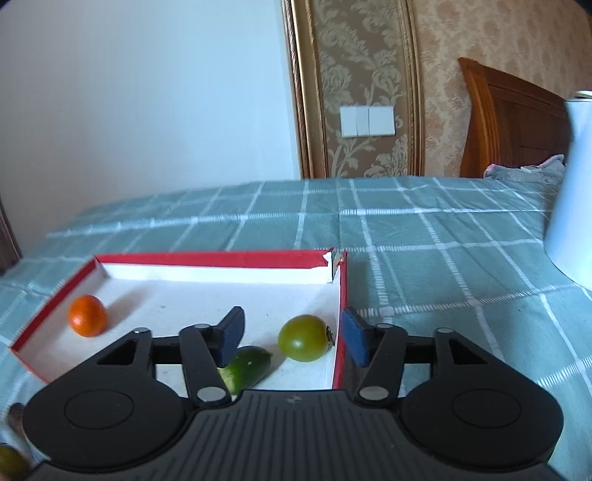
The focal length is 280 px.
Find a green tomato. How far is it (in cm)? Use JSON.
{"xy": [303, 337], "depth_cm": 17.5}
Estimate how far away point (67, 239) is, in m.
0.463
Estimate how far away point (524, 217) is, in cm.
34.6
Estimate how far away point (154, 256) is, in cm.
29.3
